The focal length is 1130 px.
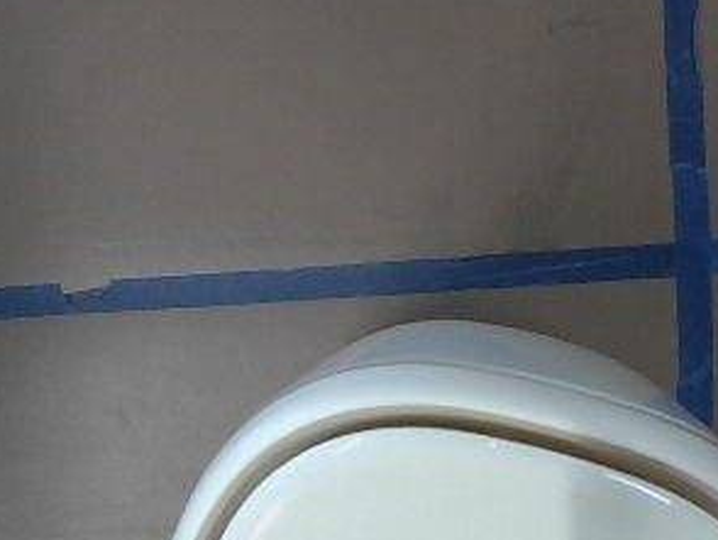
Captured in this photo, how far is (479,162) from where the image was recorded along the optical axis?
0.327 meters

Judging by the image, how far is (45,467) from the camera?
351 millimetres

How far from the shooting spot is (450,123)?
0.327 m

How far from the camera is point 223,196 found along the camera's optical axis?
33.6 centimetres

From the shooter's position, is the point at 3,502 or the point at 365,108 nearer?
the point at 365,108

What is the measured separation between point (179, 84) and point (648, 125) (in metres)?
0.135

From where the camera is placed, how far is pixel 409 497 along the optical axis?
194 millimetres

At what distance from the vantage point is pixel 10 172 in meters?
0.344

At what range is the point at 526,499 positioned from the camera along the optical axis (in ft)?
0.626

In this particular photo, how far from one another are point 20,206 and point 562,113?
164 millimetres

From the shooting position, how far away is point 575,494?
0.190 meters

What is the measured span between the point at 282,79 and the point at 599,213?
9.9cm

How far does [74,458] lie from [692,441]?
21.6 cm

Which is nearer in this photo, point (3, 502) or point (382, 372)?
point (382, 372)

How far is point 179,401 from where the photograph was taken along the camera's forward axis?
344mm

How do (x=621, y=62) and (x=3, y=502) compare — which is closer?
(x=621, y=62)

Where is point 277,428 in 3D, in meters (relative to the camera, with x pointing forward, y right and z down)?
(0.201, -0.015, 0.029)

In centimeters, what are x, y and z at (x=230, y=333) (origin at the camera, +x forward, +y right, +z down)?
(34.0, -3.9, 1.9)

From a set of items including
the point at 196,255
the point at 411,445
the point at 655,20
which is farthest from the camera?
the point at 196,255

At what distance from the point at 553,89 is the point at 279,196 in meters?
0.084

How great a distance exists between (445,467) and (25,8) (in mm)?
216

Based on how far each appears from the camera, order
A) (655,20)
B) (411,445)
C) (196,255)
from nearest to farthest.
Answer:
(411,445) → (655,20) → (196,255)

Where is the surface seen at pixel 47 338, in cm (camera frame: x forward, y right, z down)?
(34.7, -9.6, 2.1)
